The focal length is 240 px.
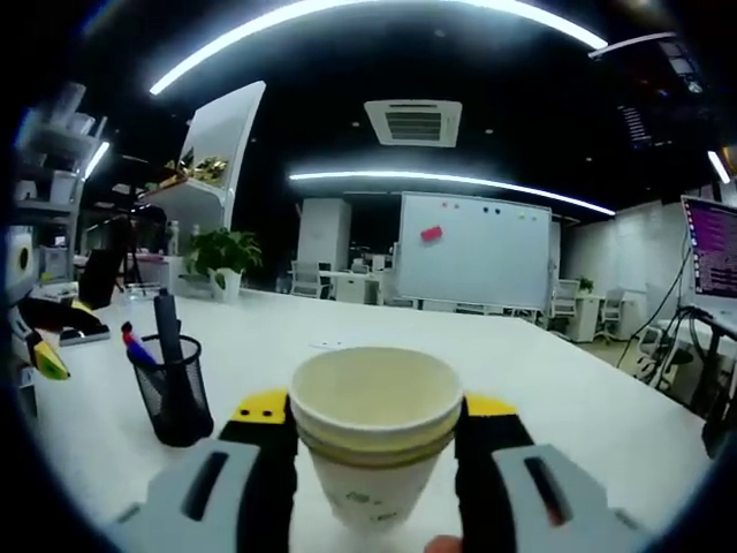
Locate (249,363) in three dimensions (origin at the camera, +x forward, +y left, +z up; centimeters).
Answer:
(38.3, 23.9, -16.0)

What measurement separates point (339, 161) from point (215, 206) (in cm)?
305.5

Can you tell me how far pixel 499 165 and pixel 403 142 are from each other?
1634mm

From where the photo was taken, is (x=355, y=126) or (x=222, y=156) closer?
(x=222, y=156)

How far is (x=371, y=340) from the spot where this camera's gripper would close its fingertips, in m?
0.492

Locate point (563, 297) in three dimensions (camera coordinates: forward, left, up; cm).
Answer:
(282.3, -273.1, -30.7)

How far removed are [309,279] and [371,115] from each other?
7.786 feet

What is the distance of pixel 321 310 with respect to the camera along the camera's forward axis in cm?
92.5

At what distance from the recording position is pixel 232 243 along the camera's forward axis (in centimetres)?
83.9

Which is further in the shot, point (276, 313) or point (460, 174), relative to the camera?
point (460, 174)

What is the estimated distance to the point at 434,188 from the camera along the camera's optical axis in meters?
4.694

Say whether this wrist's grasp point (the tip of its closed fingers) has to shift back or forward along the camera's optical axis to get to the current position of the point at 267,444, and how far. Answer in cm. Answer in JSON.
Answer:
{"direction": "back", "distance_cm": 6.6}

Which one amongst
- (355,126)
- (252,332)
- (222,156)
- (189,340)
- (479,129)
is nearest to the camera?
(189,340)

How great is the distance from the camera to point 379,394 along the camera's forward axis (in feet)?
0.356

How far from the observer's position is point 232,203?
3.768ft

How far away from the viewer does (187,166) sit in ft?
2.734

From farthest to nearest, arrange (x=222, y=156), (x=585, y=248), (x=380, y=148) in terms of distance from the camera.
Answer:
1. (x=585, y=248)
2. (x=380, y=148)
3. (x=222, y=156)

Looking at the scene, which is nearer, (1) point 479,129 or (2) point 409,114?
(2) point 409,114

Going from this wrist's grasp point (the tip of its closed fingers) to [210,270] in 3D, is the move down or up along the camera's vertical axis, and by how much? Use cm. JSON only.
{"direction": "up", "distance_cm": 8.3}

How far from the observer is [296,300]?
1109mm

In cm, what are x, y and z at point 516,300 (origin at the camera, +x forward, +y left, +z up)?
(118.1, -75.7, -12.7)

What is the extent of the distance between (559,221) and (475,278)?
531.1 centimetres

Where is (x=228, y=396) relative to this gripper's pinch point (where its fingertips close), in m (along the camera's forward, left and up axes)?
(0.132, 0.219, -0.111)

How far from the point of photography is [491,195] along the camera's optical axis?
4.313 m

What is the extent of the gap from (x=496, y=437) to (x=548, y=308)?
142.3cm

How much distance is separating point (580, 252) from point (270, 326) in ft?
20.769

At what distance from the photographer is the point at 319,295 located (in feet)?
11.317
